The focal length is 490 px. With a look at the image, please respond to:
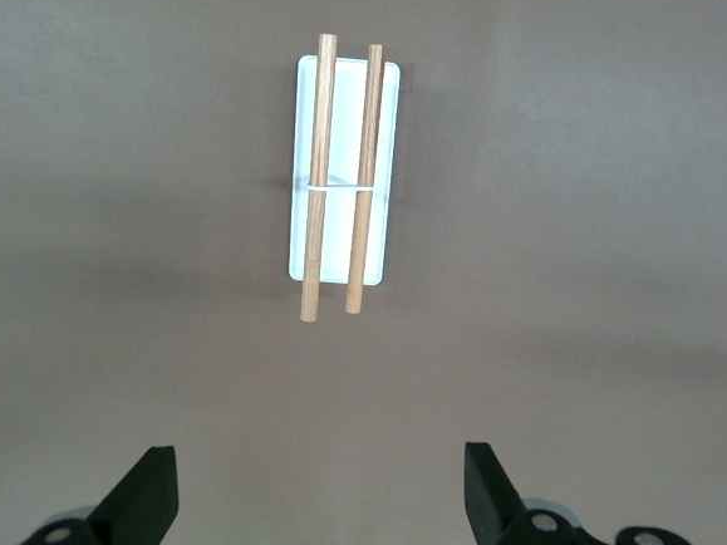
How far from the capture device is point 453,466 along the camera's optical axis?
0.629 metres

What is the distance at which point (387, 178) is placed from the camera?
1.742 ft

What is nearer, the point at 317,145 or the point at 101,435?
the point at 317,145

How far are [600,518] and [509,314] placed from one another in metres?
0.326

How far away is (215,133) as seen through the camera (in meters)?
0.514

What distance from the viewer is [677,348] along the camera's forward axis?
0.597 meters

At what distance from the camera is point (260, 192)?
53.1cm

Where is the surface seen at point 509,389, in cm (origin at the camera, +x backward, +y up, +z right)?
(-60.3, -14.5, 17.9)

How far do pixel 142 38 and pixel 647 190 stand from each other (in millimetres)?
566

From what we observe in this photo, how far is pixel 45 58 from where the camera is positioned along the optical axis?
48.8cm

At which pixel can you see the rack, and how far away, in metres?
(342,231), 0.501 metres

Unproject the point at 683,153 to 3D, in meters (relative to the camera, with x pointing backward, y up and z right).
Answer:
(-0.537, 0.131, 0.353)

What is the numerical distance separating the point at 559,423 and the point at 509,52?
446 millimetres

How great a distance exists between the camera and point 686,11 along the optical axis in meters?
0.501

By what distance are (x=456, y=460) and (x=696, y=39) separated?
1.796 feet

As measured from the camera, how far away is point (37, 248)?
537 millimetres

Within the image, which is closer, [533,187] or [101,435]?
[533,187]

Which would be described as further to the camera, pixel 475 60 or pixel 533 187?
pixel 533 187
